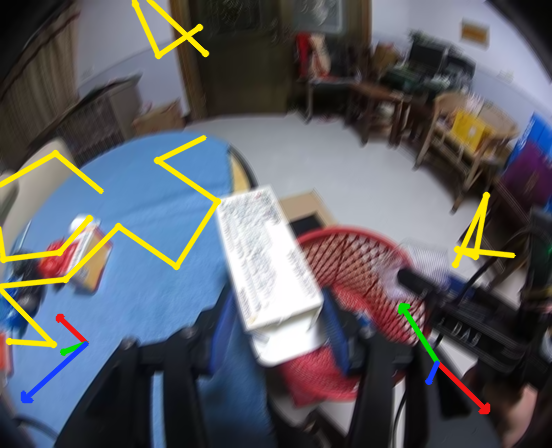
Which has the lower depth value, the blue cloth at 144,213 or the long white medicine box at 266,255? long white medicine box
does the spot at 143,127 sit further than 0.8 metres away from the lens Yes.
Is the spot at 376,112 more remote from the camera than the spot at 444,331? Yes.
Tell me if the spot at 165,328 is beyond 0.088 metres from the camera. Yes.
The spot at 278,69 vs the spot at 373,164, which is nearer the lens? spot at 373,164
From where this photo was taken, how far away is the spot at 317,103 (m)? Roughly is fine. 2.2
